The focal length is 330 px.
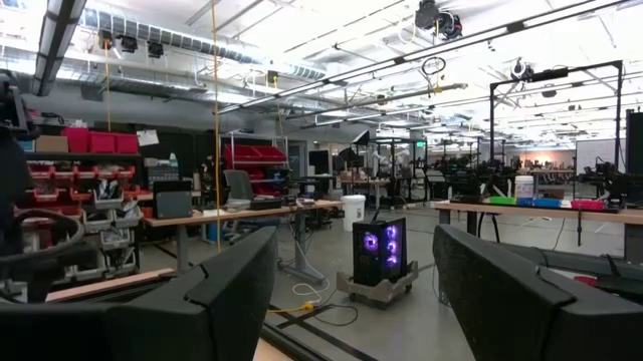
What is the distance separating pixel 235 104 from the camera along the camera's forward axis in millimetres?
4863

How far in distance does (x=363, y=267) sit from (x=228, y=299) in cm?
248.1

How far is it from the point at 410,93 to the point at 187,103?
10.724 ft

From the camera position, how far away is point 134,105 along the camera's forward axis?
442.1cm

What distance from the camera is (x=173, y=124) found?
4623 millimetres

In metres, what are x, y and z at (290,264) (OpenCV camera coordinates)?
(-0.302, 0.786, 3.111)

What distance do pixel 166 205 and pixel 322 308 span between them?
1266 mm

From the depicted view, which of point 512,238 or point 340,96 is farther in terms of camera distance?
point 340,96

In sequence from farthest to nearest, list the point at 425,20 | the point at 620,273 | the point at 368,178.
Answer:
1. the point at 368,178
2. the point at 425,20
3. the point at 620,273

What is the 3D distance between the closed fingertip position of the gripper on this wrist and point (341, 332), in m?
2.09

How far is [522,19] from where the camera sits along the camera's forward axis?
3.19 metres

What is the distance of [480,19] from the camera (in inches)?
135.60

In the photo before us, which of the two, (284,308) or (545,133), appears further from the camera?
(545,133)

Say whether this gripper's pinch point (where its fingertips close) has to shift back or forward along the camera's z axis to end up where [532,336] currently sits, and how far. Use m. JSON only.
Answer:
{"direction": "back", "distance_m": 0.047}

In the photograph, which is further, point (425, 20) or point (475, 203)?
point (425, 20)

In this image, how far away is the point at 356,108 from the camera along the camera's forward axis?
501.0 centimetres

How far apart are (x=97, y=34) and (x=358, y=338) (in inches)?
149.90

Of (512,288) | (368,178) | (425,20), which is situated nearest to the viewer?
(512,288)

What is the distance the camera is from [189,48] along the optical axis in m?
3.51

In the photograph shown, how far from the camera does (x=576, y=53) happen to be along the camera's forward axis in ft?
12.90

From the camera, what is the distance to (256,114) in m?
4.98

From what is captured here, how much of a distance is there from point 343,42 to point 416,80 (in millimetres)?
1516

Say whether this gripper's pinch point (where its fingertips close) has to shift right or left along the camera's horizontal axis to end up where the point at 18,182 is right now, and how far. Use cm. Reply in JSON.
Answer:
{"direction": "left", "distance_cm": 27.0}

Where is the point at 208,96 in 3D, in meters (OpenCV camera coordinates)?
(-1.664, -1.247, 4.739)

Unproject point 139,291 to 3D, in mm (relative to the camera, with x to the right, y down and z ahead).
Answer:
(-408, 243, 718)

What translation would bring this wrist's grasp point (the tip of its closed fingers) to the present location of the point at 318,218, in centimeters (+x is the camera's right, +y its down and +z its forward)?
(-5.9, 47.9, 439.2)

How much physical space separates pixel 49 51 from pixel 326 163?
3.23 metres
